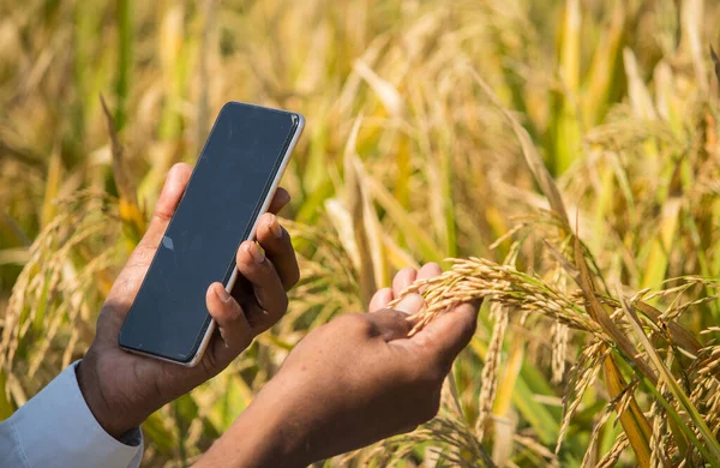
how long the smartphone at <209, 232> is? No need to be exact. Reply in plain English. 153 mm or so.
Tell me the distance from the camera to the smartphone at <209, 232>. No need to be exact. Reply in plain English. Roughly 769 mm.
